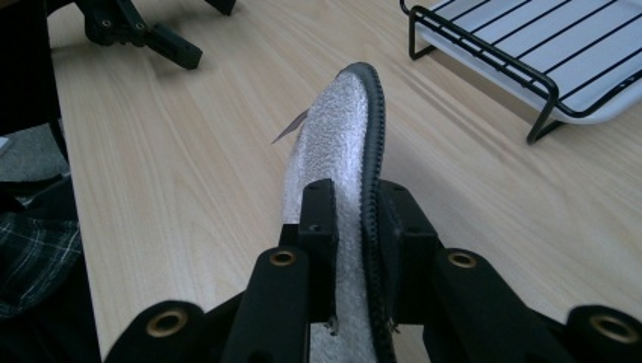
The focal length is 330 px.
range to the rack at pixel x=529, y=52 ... 228 millimetres
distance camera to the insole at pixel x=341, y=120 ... 127 millimetres
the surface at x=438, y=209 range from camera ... 183 millimetres
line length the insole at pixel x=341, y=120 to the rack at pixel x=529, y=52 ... 183 millimetres
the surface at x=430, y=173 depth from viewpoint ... 196 millimetres
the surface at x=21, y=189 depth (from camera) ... 1117 millimetres
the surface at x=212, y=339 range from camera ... 59 millimetres
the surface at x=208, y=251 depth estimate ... 194 millimetres
